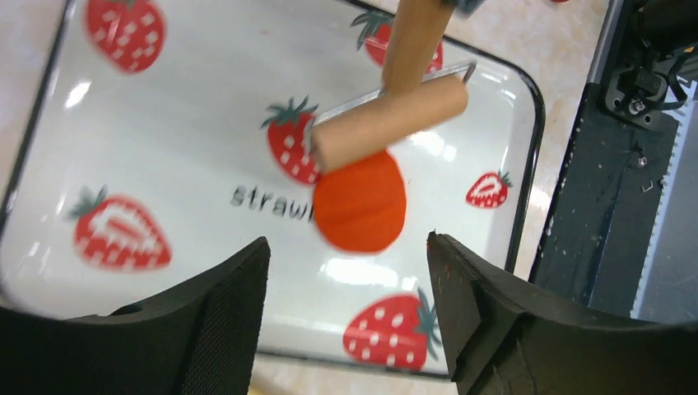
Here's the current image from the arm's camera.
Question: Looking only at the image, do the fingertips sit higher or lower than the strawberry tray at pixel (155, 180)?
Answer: lower

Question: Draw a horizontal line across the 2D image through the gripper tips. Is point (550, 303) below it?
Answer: yes

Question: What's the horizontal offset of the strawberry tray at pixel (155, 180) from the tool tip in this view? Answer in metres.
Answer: 0.136 left

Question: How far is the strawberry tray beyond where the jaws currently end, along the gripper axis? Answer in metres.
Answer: 0.083

